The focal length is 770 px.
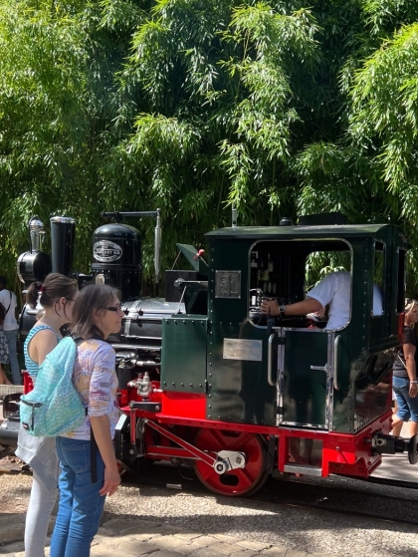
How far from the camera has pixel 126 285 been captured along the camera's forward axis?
22.4 ft

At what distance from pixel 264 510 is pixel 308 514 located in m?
0.32

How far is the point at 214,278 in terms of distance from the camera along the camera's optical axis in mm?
5578

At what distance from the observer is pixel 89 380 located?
3.32m

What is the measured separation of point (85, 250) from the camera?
10.7 metres

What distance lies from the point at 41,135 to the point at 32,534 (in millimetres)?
7496

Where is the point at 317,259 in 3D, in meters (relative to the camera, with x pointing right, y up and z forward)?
(1.25, 0.21, 8.76)

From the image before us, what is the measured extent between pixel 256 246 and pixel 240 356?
0.81 metres

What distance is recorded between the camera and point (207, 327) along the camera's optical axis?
222 inches

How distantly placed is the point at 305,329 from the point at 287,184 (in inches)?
177

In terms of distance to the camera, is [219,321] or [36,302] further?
[36,302]

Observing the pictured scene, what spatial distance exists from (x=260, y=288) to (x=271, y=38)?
4.35 metres

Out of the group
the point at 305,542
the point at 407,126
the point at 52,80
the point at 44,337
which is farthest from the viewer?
the point at 52,80

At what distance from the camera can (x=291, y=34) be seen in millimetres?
9138

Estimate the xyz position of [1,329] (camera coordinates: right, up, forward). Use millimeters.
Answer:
(-2704, -670, 10115)

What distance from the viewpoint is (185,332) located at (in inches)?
226

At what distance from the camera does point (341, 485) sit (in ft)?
20.2

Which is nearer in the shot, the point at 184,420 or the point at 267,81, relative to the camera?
the point at 184,420

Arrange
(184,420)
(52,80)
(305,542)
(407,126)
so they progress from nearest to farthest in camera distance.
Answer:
(305,542) → (184,420) → (407,126) → (52,80)

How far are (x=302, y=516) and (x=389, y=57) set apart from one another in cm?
532

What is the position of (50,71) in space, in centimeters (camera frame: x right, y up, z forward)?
(-206, 269, 1027)

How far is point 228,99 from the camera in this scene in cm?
988
